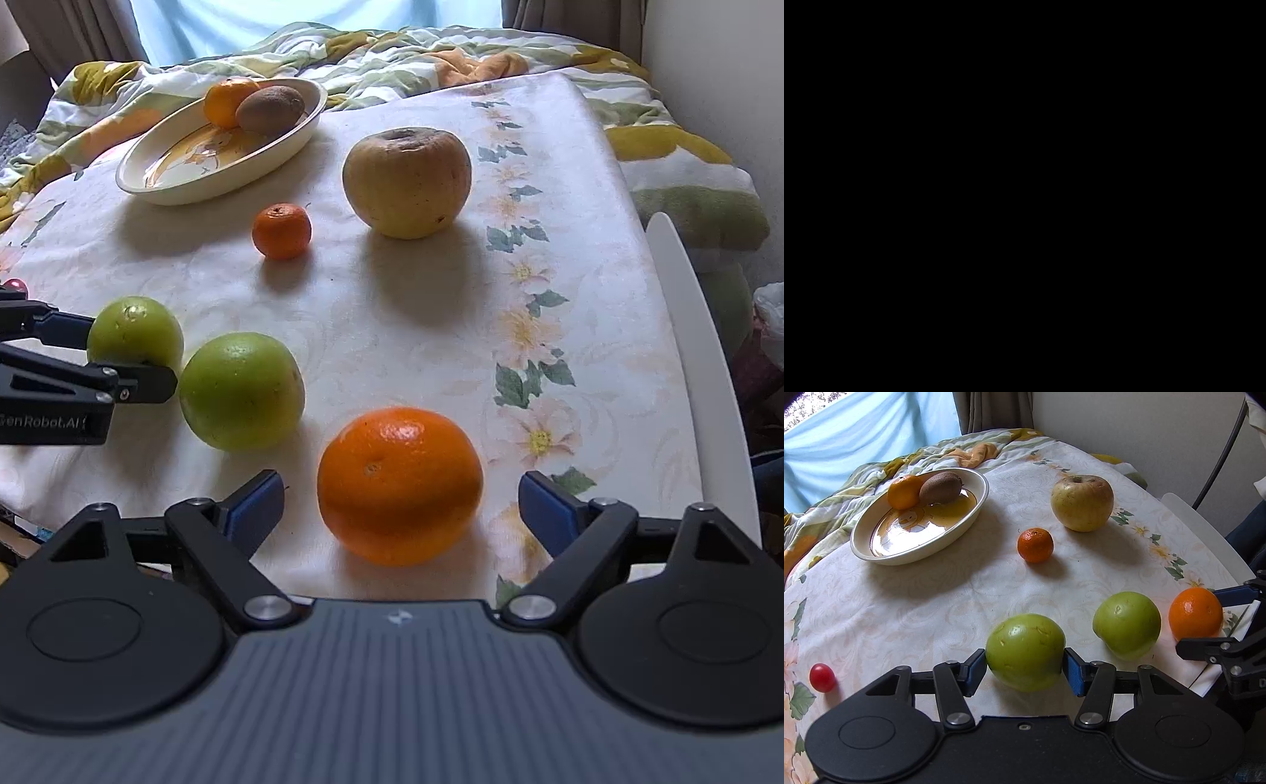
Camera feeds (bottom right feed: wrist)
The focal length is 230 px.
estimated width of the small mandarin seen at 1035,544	3.5 centimetres
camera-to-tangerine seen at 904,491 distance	24.9 centimetres
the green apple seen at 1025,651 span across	4.7 centimetres
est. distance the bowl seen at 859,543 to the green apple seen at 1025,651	25.4 centimetres
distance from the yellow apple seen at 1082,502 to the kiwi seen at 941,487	17.8 centimetres
